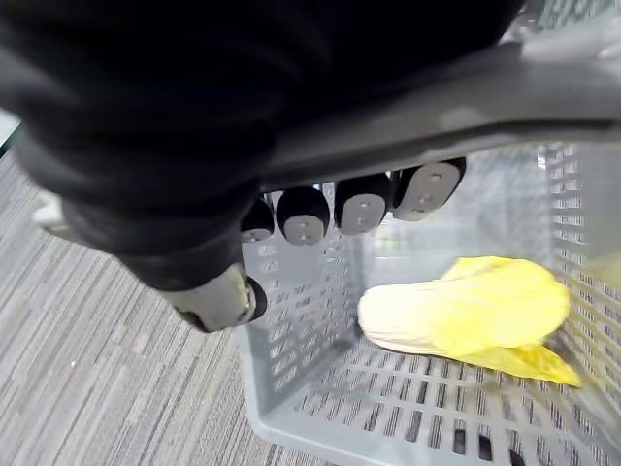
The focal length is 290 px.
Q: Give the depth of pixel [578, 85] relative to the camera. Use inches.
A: 2.0 in
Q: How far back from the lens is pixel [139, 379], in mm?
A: 760 mm
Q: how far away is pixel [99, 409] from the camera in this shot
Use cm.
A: 75.6 cm
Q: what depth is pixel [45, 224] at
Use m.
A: 0.095 m
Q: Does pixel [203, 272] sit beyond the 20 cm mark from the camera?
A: no
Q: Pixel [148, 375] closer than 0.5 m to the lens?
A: no
